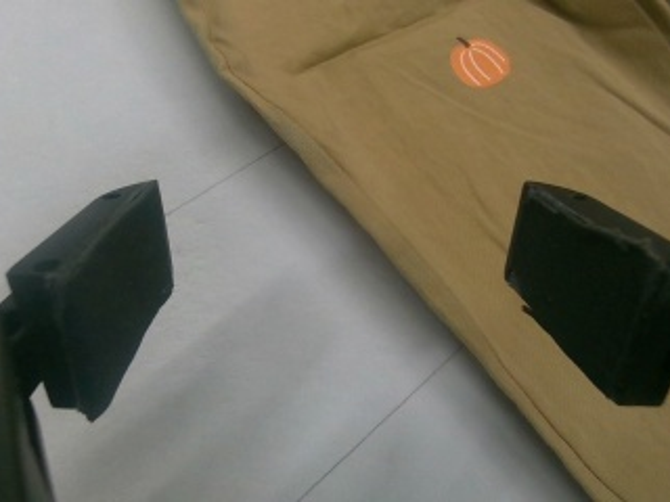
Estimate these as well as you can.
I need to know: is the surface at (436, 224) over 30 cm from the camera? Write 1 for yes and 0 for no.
0
